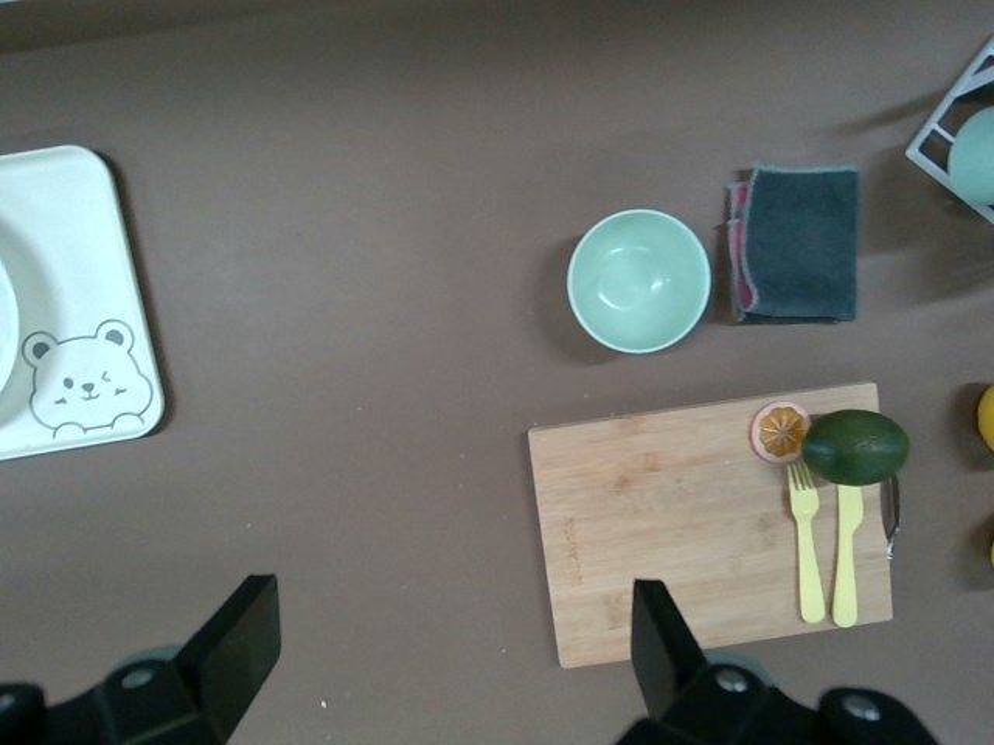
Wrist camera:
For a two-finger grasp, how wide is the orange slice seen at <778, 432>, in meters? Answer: roughly 0.053 meters
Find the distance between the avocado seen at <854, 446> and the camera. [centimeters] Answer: roughly 50.1 centimeters
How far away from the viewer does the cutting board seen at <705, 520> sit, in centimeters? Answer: roughly 56.7 centimeters
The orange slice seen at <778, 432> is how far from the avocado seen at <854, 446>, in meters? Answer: roughly 0.066 meters
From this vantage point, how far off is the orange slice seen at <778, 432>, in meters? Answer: roughly 0.554 meters
